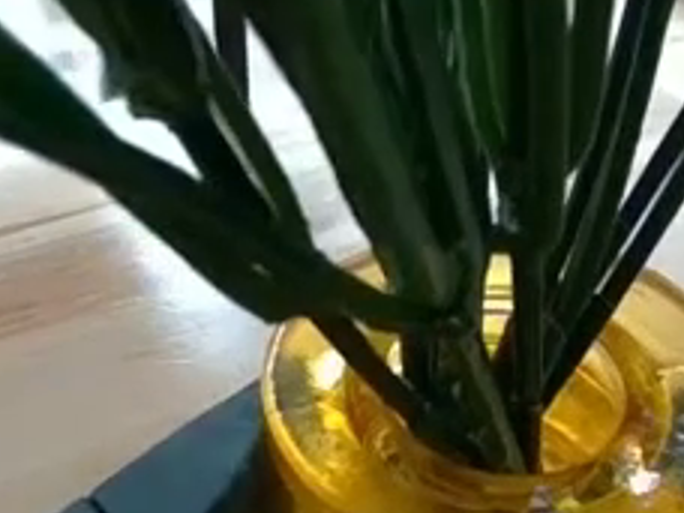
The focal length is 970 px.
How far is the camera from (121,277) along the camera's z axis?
0.860ft

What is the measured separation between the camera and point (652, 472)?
9.1 centimetres

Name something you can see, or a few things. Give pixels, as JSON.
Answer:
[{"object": "yellow glass vase", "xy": [496, 466]}]

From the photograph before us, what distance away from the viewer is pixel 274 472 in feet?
0.30

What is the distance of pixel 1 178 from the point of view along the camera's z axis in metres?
0.30

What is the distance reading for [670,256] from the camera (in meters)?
0.27

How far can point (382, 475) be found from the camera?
9.3 cm

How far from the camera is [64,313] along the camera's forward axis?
0.25m
